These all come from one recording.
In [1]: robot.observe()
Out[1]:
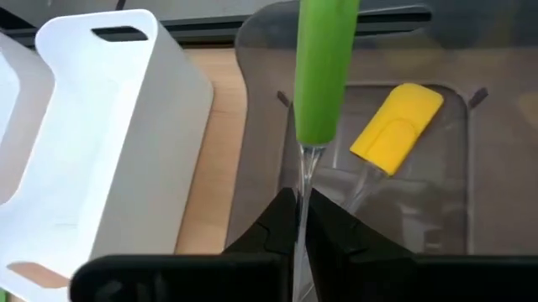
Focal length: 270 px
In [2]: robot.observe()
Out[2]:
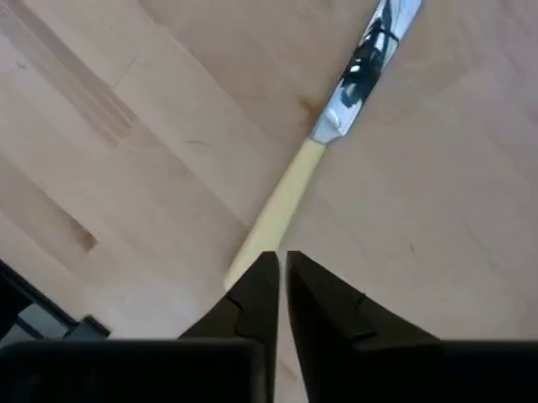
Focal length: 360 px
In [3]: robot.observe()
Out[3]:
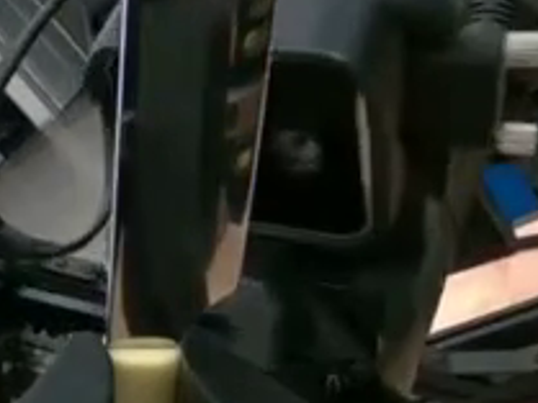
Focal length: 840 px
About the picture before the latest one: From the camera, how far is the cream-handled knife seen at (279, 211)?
Depth: 0.206 m.
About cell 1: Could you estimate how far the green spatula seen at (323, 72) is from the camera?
Roughly 0.067 m from the viewpoint.
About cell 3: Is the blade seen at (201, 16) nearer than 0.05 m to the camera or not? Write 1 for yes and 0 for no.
0
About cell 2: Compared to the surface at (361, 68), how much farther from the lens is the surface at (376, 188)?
Approximately 0.027 m.
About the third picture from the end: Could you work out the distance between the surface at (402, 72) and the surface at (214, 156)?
approx 0.159 m
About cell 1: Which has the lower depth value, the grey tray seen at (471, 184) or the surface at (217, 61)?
Closer: the grey tray seen at (471, 184)
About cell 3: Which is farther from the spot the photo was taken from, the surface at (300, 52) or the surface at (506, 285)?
I'd go with the surface at (506, 285).
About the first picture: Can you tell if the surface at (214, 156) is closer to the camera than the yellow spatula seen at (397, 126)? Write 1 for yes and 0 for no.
0
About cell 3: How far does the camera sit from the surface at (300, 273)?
Looks like 0.168 m.
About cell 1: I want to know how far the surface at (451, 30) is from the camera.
0.142 m from the camera.
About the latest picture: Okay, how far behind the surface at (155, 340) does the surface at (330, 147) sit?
by 0.047 m
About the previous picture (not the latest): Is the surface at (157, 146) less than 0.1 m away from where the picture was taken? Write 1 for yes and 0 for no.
0
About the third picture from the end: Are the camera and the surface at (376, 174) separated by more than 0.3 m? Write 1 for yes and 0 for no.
0
